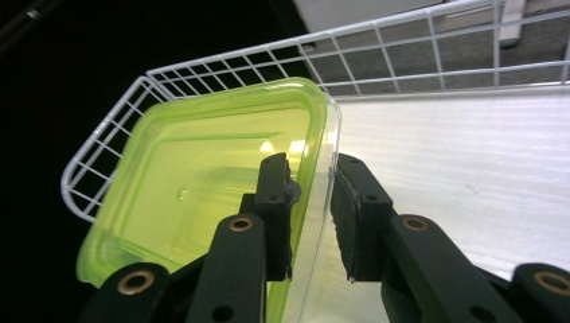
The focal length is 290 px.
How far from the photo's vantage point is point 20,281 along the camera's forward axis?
94.9 cm

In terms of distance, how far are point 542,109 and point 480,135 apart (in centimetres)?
2.6

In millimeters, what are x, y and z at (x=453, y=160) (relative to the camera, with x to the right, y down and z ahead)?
(81, 0, 139)

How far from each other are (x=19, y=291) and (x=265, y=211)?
4.221 feet

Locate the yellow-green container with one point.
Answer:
(202, 187)

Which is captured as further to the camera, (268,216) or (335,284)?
(335,284)

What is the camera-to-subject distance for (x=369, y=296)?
0.409 feet

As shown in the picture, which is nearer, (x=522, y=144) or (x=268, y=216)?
(x=268, y=216)

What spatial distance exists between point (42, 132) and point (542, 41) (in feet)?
5.835

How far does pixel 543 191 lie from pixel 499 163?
0.063ft

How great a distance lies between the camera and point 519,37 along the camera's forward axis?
113.0cm

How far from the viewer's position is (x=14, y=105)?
34.67 inches

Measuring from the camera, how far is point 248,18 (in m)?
1.292

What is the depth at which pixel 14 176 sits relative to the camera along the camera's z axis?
90.3 centimetres

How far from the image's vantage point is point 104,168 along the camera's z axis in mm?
1073

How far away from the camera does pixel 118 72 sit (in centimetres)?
110.2

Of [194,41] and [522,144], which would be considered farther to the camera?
[194,41]

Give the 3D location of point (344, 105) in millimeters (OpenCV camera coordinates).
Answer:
(41, -38, 199)
